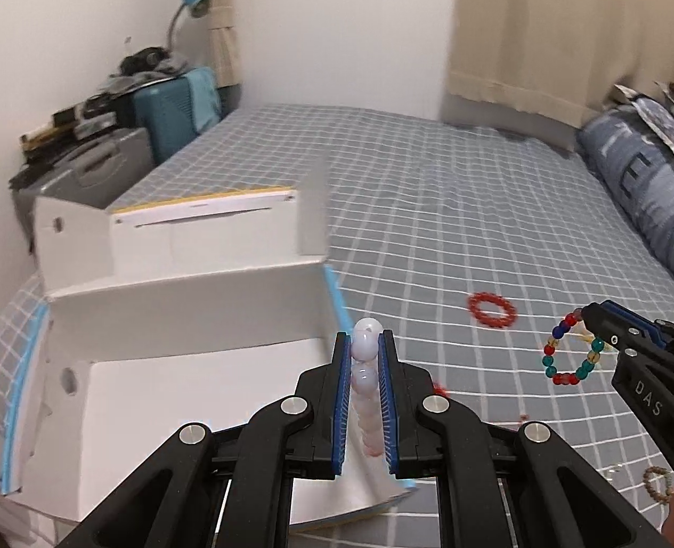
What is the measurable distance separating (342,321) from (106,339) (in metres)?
0.29

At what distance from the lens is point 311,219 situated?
0.42 metres

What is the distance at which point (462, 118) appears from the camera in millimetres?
1102

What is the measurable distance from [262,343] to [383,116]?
1033 mm

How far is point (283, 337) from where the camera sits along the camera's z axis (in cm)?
38.9

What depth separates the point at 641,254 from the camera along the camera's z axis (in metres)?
0.60

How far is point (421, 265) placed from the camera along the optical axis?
537 mm

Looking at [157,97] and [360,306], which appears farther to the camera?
[157,97]

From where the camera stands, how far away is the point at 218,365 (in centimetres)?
36.5

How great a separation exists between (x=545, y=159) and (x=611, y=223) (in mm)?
359

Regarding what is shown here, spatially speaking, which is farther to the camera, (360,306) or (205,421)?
(360,306)

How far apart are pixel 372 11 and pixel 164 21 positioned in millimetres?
858

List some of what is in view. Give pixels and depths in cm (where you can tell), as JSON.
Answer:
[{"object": "blue pillow", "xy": [673, 214]}, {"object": "open box", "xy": [178, 320], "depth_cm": 33.3}, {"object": "multicoloured bracelet", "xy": [572, 351]}]

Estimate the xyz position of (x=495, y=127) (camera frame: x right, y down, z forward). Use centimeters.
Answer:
(61.4, -57.8, 108.6)

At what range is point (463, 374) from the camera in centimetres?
36.2

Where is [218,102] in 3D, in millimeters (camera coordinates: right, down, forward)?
(-490, -682, 1126)

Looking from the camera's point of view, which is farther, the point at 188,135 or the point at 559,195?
the point at 188,135

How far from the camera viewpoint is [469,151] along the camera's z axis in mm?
972
